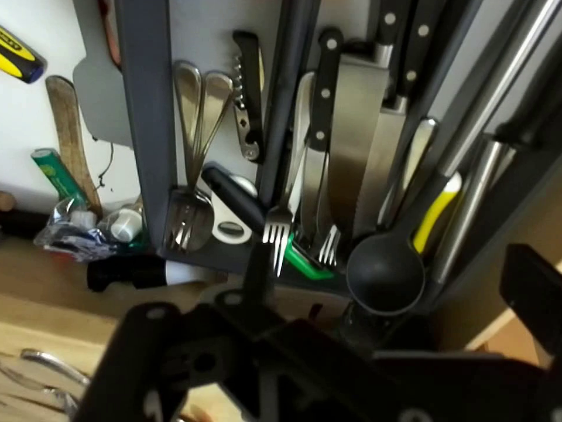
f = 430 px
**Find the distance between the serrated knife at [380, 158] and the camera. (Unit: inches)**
I'd say 14.9 inches.

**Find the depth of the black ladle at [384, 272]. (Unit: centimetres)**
45.9 centimetres.

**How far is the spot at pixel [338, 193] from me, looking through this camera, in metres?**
Depth: 0.416 metres.

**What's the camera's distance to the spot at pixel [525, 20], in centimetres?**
27.1 centimetres from the camera.

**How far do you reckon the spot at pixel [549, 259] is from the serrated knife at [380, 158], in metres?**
~0.162 metres

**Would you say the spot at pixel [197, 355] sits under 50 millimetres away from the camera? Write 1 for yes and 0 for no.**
0

